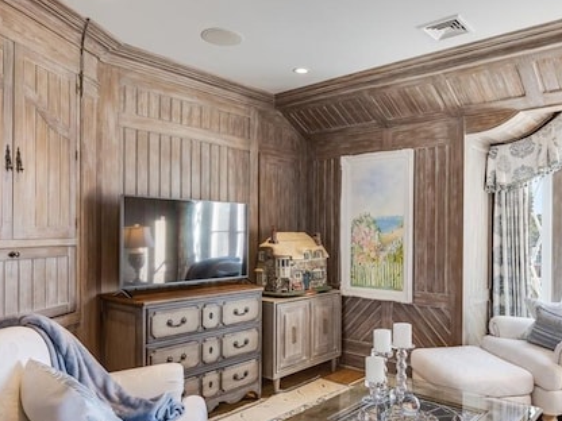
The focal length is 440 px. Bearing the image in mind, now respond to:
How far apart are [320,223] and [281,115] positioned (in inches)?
48.5

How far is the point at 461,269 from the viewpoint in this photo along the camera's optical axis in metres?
3.75

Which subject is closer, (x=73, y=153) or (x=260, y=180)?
(x=73, y=153)

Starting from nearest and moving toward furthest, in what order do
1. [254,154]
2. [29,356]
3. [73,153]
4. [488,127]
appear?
[29,356] < [73,153] < [488,127] < [254,154]

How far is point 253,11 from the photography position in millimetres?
2834

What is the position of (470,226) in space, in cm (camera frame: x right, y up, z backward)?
(174, -14, -384)

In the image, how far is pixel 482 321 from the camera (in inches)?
156

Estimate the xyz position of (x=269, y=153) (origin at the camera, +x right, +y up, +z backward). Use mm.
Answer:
(-103, 592, -4641)

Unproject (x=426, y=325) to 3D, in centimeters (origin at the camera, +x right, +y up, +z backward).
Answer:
(138, -110, -399)

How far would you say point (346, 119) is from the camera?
4483 mm

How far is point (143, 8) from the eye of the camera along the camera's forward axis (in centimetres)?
286

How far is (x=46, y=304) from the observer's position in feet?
9.25

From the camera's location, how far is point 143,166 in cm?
364

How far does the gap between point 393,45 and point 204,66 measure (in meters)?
1.58

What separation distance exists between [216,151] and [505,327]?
2.99m

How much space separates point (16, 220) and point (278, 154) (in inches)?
104

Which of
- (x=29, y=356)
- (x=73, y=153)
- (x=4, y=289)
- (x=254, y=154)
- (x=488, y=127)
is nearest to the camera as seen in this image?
(x=29, y=356)

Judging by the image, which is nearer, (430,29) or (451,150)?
(430,29)

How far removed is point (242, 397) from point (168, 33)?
2.84m

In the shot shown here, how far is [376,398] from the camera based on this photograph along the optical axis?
2.30 meters

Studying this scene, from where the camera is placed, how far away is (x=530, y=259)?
12.8 feet

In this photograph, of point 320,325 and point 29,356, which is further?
point 320,325

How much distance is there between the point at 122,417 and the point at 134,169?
6.65 ft
